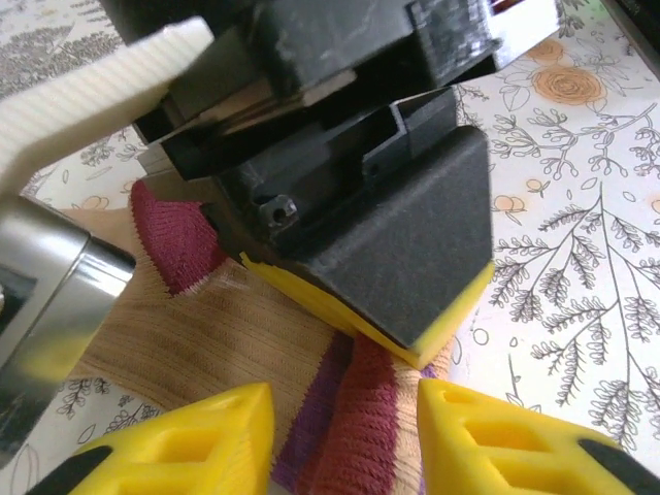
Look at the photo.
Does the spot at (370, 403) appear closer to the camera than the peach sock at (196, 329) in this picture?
Yes.
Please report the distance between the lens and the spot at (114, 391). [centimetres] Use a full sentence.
Seen from the camera, the spot at (114, 391) lies at a depth of 14.6 centimetres.
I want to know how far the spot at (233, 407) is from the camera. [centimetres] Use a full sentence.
The spot at (233, 407) lies at roughly 7.6 centimetres from the camera.
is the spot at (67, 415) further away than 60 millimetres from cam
Yes.
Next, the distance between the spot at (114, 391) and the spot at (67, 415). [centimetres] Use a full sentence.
The 3D distance between the spot at (114, 391) and the spot at (67, 415) comes to 1.7 centimetres.
